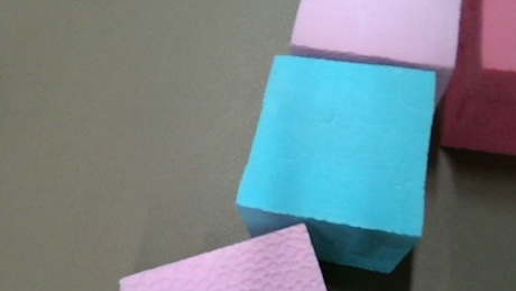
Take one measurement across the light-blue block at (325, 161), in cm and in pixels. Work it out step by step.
Real size ≈ 5.7 cm
Edge pixels: (250, 152), (425, 173)
Apparent size = √((425 − 250)² + (173 − 152)²) = 176 px
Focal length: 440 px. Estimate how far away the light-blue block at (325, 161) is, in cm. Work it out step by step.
Depth = focal length × real size / apparent size = 440 × 5.7 / 176 = 14.2 cm
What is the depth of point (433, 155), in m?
0.202
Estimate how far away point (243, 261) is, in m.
0.130
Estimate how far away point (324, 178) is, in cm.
14.1
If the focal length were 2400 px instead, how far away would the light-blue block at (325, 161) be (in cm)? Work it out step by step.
Depth = focal length × real size / apparent size = 2400 × 5.7 / 176 = 77.7 cm
